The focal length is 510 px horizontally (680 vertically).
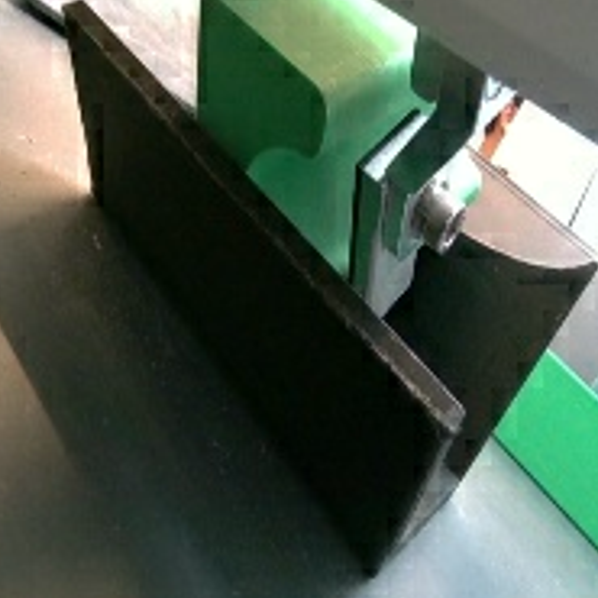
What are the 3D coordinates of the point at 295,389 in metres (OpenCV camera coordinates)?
(-0.001, 0.014, 0.105)

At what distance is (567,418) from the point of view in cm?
28.4

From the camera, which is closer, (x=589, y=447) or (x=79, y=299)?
(x=79, y=299)

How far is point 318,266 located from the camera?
93 millimetres

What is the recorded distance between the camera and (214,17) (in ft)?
0.37

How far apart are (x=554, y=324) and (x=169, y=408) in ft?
0.40

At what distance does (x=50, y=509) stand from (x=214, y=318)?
2.22 inches

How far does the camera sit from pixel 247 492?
0.10m

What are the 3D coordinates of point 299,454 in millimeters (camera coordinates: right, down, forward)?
(0, 27, 114)

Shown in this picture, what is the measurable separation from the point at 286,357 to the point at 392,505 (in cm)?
3.1

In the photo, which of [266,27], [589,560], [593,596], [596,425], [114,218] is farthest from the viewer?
[596,425]

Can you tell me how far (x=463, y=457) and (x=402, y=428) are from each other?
0.10m

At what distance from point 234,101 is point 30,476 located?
0.233ft

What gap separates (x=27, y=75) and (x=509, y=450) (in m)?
0.29

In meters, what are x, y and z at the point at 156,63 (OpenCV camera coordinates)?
(-0.101, -0.126, 0.366)

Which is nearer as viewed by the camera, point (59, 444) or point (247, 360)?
point (59, 444)

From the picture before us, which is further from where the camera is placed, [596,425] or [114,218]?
[596,425]

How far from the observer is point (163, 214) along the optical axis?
0.12m

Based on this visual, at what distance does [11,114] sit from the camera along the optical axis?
0.17 metres

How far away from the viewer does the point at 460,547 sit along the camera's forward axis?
15.3cm

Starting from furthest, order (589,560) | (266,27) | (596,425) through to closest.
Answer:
(596,425)
(589,560)
(266,27)

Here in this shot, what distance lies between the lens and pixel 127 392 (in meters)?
0.10

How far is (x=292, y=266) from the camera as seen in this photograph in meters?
0.09
